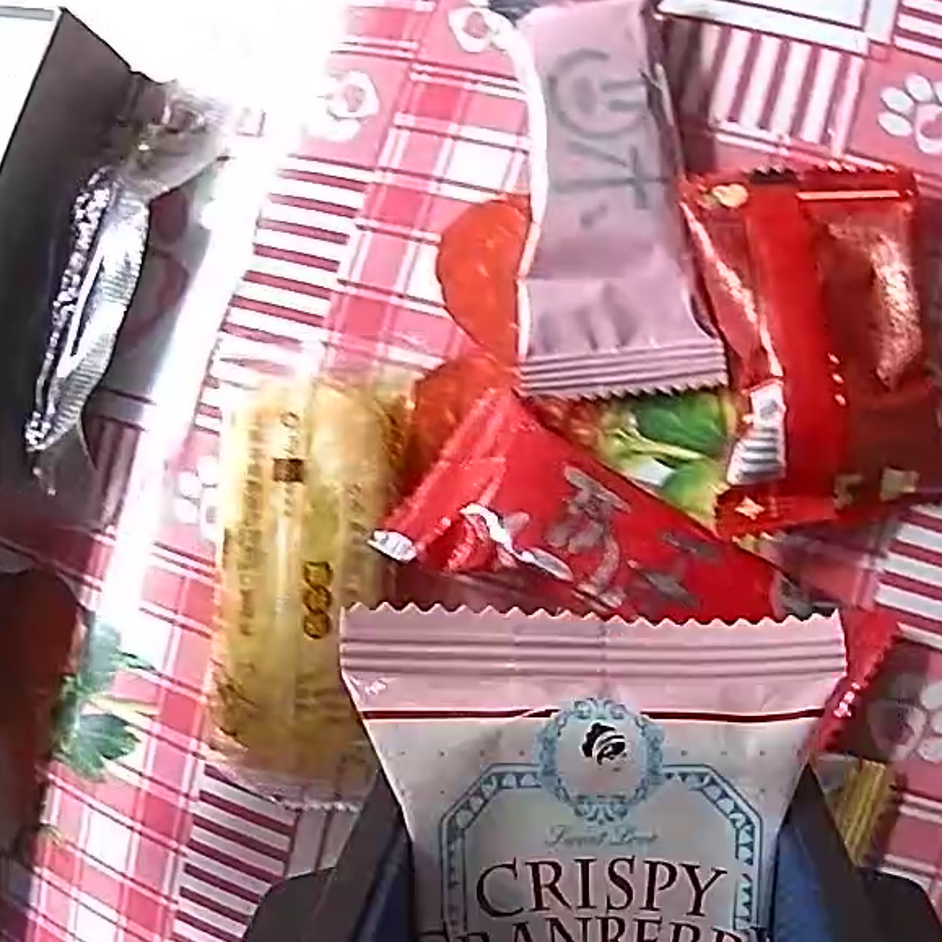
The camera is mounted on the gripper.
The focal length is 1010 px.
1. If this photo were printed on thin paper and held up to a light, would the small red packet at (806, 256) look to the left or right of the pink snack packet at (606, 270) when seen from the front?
Right
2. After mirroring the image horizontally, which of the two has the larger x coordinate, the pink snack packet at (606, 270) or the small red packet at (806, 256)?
The pink snack packet
